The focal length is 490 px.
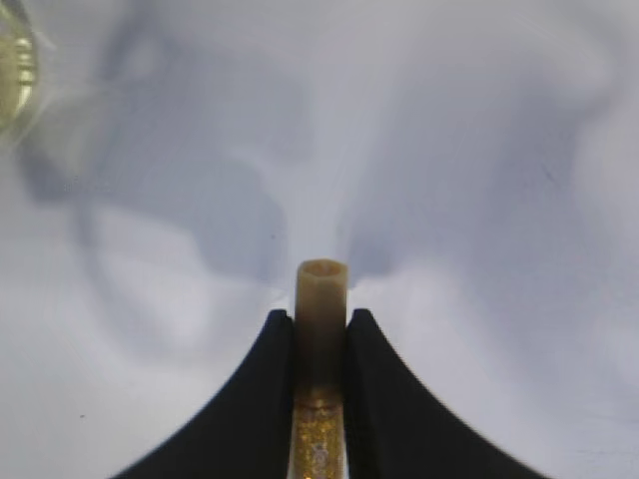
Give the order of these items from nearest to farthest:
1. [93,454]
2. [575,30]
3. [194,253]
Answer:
[575,30]
[194,253]
[93,454]

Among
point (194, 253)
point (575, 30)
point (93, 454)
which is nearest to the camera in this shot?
point (575, 30)

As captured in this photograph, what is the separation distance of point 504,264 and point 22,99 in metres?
0.140

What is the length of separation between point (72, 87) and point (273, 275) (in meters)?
0.074

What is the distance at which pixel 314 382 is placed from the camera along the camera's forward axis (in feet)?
0.338

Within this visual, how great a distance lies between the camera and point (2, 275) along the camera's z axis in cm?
14.7

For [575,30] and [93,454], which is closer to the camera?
[575,30]

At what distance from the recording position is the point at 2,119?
133mm

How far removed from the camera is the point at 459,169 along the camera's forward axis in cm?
13.4

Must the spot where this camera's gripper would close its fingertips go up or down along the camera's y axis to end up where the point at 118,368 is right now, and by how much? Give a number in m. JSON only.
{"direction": "down", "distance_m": 0.021}

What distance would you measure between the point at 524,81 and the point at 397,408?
0.092 meters

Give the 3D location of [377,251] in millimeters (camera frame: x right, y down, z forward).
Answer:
(16, 9, 142)

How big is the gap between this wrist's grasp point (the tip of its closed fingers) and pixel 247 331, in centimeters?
3.7

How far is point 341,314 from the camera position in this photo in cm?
10.4

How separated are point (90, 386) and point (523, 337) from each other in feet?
0.446

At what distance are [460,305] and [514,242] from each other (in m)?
0.024

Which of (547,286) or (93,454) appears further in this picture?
(93,454)

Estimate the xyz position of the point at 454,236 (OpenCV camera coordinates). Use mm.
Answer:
(38, 4, 139)

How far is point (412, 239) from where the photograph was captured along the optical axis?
0.140 metres

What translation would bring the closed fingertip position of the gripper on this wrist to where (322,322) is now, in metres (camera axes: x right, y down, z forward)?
(0.001, -0.004, -0.018)

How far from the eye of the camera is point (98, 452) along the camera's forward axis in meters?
0.165

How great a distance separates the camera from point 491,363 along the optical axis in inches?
5.93

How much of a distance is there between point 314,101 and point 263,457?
0.298ft

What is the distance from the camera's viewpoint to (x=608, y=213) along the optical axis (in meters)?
0.136

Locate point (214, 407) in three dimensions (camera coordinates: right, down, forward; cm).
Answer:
(-1.7, 2.9, 7.8)

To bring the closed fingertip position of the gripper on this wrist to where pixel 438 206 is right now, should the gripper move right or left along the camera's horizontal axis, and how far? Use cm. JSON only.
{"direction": "right", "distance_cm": 3.4}
